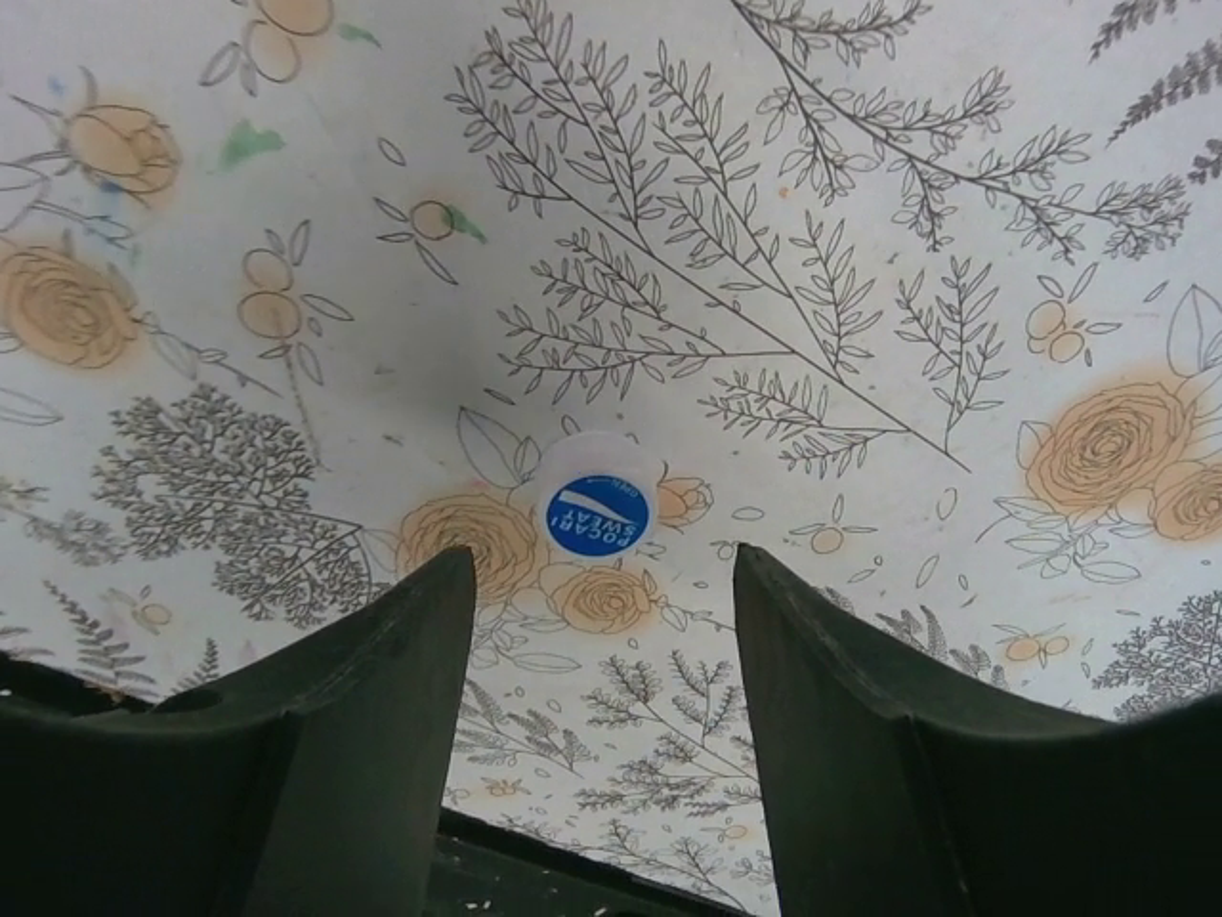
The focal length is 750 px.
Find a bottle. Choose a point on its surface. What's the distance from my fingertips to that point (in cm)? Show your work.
Where the fingertips would meet: at (604, 563), depth ≈ 14.9 cm
Bottle: at (596, 478), depth ≈ 17.3 cm
Forward = object depth − fingertip depth = 17.3 − 14.9 = 2.4 cm
Right of the fingertips ≈ -0.2 cm
Down from the fingertips ≈ -1.6 cm
Total distance = √(forward² + right² + down²) = √(2.4² + (-0.2)² + (-1.6)²) = 2.9 cm
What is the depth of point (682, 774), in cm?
26.7
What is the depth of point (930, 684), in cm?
8.0
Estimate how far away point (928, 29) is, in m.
0.138
